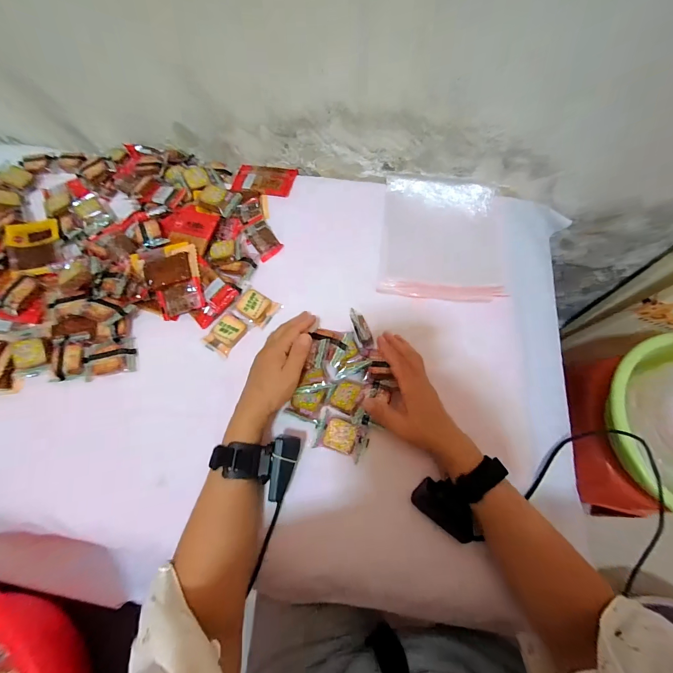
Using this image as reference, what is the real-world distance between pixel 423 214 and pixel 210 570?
0.55m

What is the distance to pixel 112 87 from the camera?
20.99 inches

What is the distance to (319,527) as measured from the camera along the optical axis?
0.37 m

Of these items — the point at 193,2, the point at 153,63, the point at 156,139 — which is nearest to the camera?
the point at 193,2

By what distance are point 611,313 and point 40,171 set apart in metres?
1.20

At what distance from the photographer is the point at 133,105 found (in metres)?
0.55

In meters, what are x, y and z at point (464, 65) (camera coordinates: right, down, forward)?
(0.176, -0.373, 0.439)

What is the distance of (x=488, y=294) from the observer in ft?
1.52

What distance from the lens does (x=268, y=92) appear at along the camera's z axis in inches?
19.55

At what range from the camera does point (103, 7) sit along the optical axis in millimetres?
464

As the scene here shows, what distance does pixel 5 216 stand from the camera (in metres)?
0.53

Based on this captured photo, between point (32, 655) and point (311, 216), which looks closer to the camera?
point (32, 655)

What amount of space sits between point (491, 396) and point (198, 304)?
432mm

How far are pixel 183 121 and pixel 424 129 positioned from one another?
0.41m

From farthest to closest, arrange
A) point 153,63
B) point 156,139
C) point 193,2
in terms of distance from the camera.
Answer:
point 156,139, point 153,63, point 193,2

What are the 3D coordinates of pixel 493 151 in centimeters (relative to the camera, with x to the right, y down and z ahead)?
(24.7, -29.1, 50.1)

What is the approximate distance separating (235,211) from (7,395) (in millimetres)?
410

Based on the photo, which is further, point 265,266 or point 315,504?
point 265,266

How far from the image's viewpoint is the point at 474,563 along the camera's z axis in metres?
0.34

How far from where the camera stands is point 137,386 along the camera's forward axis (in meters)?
0.44

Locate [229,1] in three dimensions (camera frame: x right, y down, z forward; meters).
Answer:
(-0.146, -0.461, 0.438)

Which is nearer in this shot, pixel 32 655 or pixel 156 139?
pixel 32 655

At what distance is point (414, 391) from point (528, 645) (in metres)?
0.28
